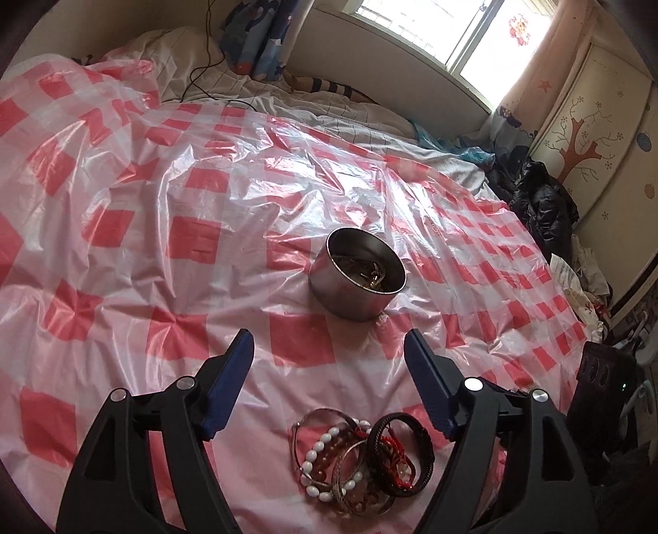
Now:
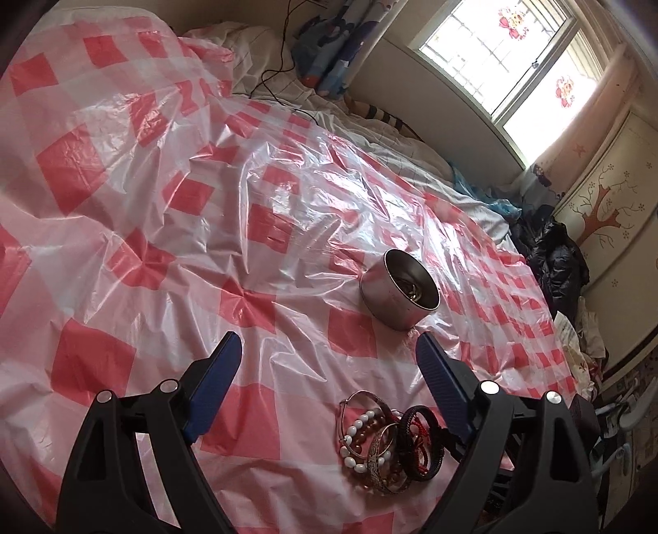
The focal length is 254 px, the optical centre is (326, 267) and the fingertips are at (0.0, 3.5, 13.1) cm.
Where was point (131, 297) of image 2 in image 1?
[65, 354]
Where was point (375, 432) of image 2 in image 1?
[339, 454]
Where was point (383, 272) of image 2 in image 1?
[327, 259]
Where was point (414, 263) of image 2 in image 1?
[370, 238]
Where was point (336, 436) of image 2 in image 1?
[293, 464]
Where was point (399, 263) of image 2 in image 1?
[354, 241]
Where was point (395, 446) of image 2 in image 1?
[367, 466]
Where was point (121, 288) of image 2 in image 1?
[59, 345]
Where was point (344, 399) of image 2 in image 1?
[296, 423]
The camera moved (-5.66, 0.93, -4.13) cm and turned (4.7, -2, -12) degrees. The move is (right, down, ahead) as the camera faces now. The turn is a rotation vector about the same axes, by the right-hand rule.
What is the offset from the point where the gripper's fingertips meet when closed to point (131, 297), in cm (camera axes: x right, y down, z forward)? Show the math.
Same point in image 1: (65, 354)
Lens distortion: too large to triangulate
Depth ≈ 14.6 cm
Right of the camera ≈ -14.4 cm
Down from the camera ≈ 2.2 cm
Offset = (right, down, depth) - fingertips = (-14.4, 2.2, 14.6) - (0.0, 3.5, 13.1) = (-14.4, -1.3, 1.5) cm
If I closed now, would that point be between the fingertips? no
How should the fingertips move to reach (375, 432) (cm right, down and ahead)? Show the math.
Same point in image 1: (339, 454)
Lens distortion: too large to triangulate
Depth ≈ 18.5 cm
Right of the camera ≈ 4.2 cm
Down from the camera ≈ 14.4 cm
Offset = (right, down, depth) - fingertips = (4.2, 14.4, 18.5) - (0.0, 3.5, 13.1) = (4.2, 10.9, 5.4) cm
If I closed now, would that point be between the fingertips? no
